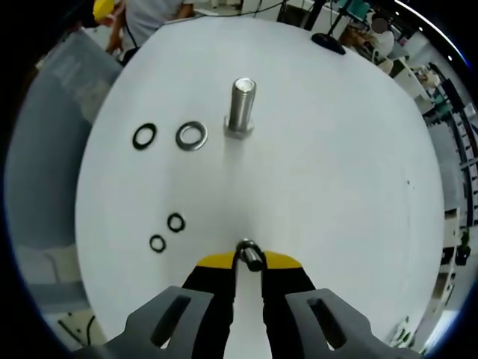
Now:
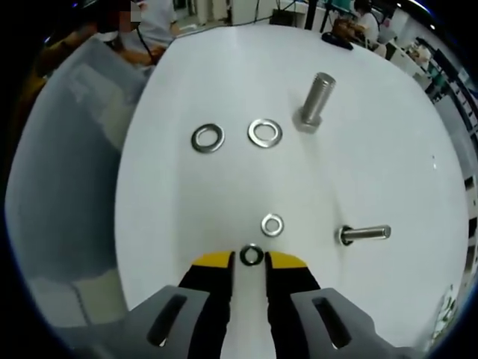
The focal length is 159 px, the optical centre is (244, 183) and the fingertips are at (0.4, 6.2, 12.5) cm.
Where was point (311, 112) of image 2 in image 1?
[238, 120]
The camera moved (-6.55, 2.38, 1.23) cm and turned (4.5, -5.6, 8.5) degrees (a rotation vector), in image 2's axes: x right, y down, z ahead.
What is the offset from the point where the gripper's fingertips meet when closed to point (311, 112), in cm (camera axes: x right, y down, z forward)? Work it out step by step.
In image 1: (238, 120)
Lens distortion: too large to triangulate
Estimated depth: about 13.4 cm
Right of the camera: about 6.5 cm
Down from the camera: about -6.9 cm
From the fingertips = (right, down, depth) - fingertips = (6.5, -6.9, 13.4) - (0.4, 6.2, 12.5) = (6.1, -13.1, 0.9) cm
Between the fingers? no
